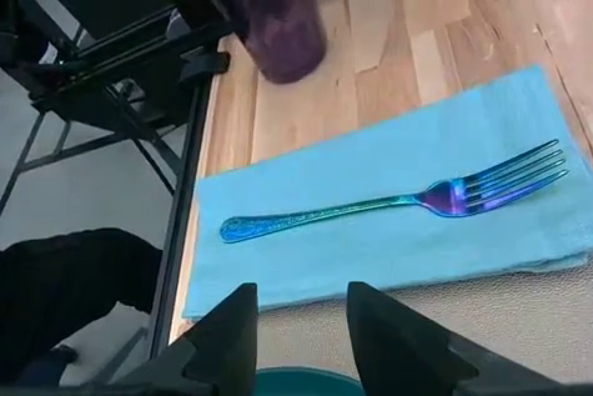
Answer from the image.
Let me know the depth of the napkin near column 397, row 247. Use cm.
Answer:
22.3
Compute the real length of the napkin near column 397, row 247. Use cm.
Answer:
23.6
